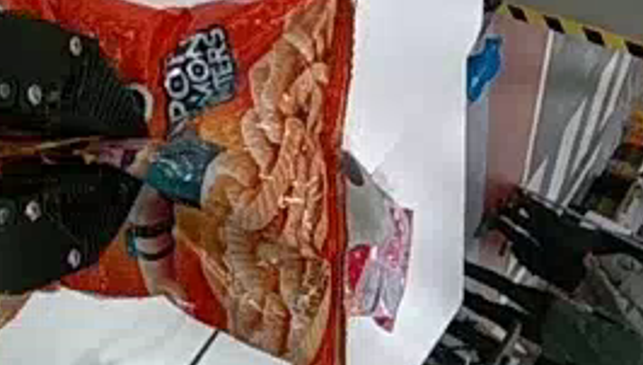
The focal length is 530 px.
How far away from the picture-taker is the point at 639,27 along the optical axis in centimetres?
224.2

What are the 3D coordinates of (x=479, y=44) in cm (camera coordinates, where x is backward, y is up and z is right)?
(-260.6, 69.1, 78.7)

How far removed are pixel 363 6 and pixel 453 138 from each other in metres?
0.539

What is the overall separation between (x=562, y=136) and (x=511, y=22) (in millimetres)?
3318

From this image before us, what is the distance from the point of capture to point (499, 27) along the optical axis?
115.37 inches

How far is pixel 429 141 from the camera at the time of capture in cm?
86.1

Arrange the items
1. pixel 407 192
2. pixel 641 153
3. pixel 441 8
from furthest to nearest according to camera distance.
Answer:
pixel 641 153
pixel 407 192
pixel 441 8

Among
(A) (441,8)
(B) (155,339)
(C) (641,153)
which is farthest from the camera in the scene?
(C) (641,153)

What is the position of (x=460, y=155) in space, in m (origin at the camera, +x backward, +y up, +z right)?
(-1.034, 0.053, 0.270)

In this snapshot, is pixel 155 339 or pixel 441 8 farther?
pixel 441 8

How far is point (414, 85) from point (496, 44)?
2.341 metres

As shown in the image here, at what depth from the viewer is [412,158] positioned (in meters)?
0.841

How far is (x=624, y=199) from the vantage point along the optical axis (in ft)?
35.258

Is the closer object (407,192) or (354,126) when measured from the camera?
(354,126)

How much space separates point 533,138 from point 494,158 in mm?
952

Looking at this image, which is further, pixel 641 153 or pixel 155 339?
pixel 641 153

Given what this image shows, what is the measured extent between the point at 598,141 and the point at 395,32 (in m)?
8.944

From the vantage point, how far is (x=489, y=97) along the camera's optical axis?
3331 mm

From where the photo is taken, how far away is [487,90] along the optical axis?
323.4 cm

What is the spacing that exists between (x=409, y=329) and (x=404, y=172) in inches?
25.02

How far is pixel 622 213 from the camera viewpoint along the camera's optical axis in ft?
35.112

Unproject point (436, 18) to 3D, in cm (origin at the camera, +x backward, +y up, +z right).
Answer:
(-56.0, 17.8, 12.3)

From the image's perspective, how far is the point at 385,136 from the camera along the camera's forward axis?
1.975 feet
